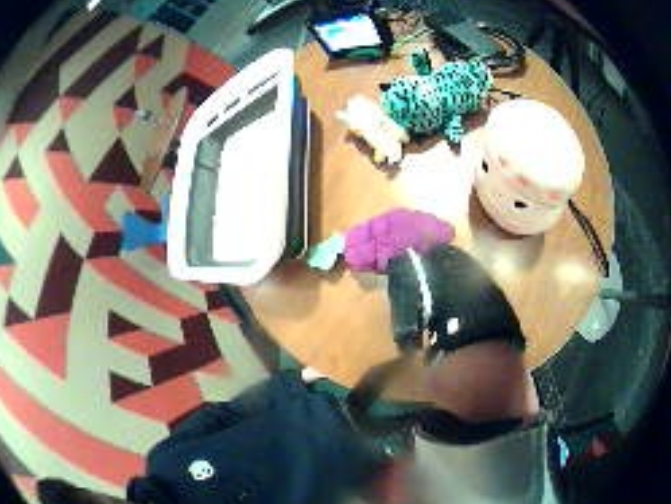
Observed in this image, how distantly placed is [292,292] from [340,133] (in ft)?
0.940

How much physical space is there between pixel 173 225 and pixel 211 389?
1.202 meters

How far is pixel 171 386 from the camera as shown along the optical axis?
83.9 centimetres

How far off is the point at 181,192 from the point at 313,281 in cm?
33.4

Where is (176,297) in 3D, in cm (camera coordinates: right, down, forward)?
(-136.0, 37.8, 147.0)

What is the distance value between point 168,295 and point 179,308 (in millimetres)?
170

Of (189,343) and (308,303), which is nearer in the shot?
(308,303)

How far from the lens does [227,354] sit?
4.435ft

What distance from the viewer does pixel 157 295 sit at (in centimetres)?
134.2

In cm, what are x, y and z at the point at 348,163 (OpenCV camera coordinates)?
(2.3, -14.3, 32.2)

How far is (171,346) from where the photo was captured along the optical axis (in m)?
1.084

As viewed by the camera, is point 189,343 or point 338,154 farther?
point 189,343

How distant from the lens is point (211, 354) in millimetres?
1253

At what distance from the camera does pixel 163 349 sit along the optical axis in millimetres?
1020

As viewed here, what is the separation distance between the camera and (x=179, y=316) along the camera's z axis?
134.0 cm

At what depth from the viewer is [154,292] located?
1.338 meters

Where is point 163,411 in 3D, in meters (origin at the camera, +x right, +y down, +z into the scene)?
(-0.896, 0.824, 0.677)

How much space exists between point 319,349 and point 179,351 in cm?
139.1

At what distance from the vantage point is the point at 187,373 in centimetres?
99.3

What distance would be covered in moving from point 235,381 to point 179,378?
0.388m
